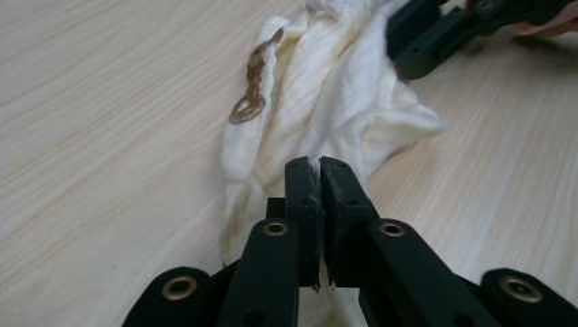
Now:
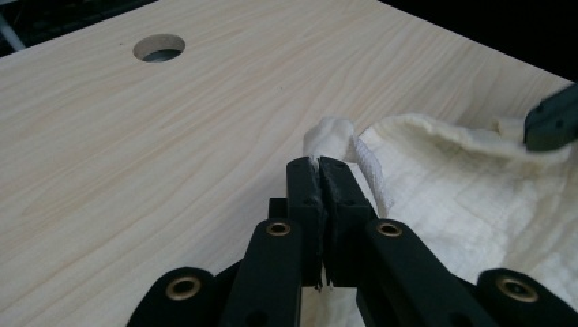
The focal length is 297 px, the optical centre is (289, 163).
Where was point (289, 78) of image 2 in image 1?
out of view
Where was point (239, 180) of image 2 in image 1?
[145, 52]
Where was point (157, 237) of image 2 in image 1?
[59, 100]
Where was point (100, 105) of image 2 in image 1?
out of view
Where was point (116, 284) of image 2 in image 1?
[15, 137]
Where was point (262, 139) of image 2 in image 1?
[172, 19]
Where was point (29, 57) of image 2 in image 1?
out of view
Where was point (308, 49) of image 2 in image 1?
out of view
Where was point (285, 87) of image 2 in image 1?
out of view
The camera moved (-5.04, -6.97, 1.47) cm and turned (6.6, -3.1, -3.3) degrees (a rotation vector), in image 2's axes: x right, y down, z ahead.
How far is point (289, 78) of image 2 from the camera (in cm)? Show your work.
Same point in image 1: out of view, so can't triangulate
Estimated depth ≈ 27.1 cm
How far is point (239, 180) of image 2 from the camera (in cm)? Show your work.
Same point in image 1: (145, 52)
Lens distortion: small
Corrected for the turn = (145, 52) rotated by (-6.6, 3.1, 3.3) degrees = (174, 85)
Parallax in y = 85 - 180 = -95 px
Pixels from centre = 85 - 163 = -78 px
Depth = (focal length · move down - pixels from centre · move ahead) / parallax = (297 · (-6.97) - (-78) · 1.47) / (-95) = (-2070.09 - (-114.66)) / (-95) = -1955.43 / (-95) = 20.6 cm
